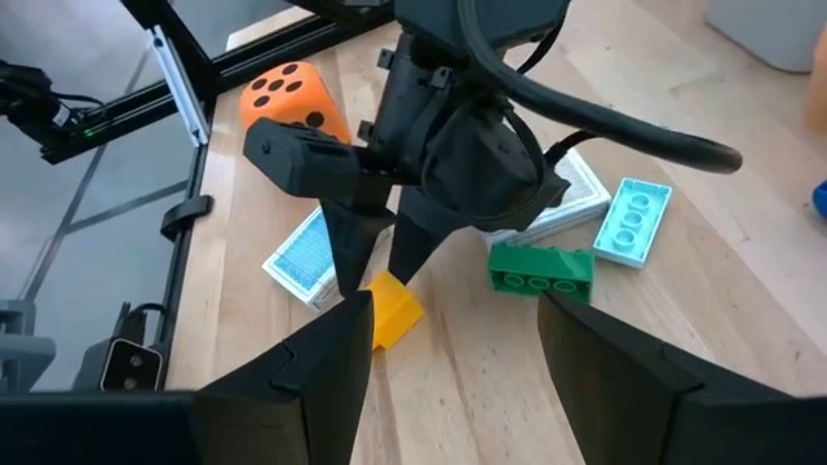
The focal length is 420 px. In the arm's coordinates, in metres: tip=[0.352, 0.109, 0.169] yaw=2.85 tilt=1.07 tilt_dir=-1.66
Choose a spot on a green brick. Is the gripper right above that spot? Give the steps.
Green brick: at (540, 270)
Going straight down, the gripper lands at: (538, 443)
Error right in the picture ≈ 0.021 m
Error up in the picture ≈ 0.090 m
Picture right, in the arm's axes = (cos(yaw), sin(yaw)) = (cos(2.85), sin(2.85)) = (-0.958, 0.287)
Picture up, in the arm's axes = (-sin(yaw), cos(yaw)) = (-0.287, -0.958)
Move = error right × picture right + error up × picture up = 0.021 × (-0.958, 0.287) + 0.090 × (-0.287, -0.958) = (-0.046, -0.080) m
Goal = tip + move = (0.352, 0.109) + (-0.046, -0.080) = (0.306, 0.029) m
Length of the move = √((-0.046)² + (-0.080)²) = 0.092 m
Lined up (within 0.02 m)? 0.092 ≥ 0.02, so no
